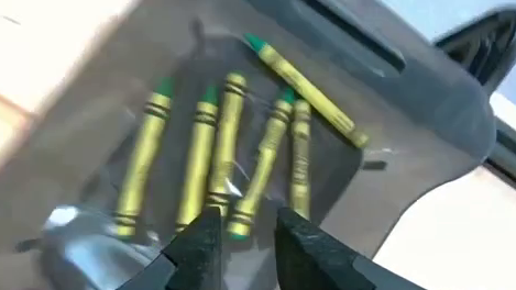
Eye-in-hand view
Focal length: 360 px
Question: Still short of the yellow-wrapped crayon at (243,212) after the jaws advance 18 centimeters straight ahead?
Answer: No

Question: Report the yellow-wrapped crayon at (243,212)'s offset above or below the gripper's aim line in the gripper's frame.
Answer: Down 3.5 centimeters

